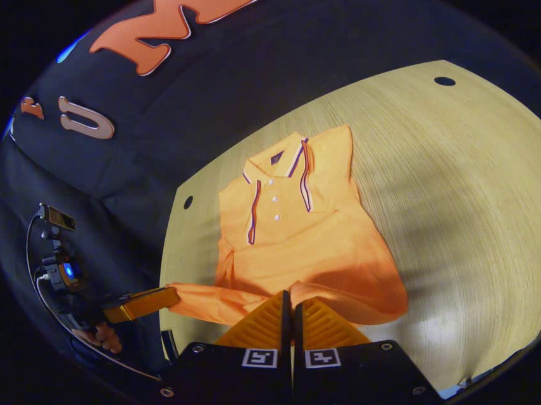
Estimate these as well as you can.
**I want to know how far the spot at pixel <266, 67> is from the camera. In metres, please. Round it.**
0.38

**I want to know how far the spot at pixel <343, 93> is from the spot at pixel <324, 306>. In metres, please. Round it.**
0.53

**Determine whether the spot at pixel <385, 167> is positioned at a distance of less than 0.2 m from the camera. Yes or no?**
no

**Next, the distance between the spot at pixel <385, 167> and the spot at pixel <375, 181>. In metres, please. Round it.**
0.03

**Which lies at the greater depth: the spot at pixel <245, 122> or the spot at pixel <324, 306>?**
spot at pixel <245, 122>

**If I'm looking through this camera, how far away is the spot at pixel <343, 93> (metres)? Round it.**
0.43

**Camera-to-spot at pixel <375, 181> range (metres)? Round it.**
0.27

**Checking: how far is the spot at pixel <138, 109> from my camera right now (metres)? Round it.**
0.43

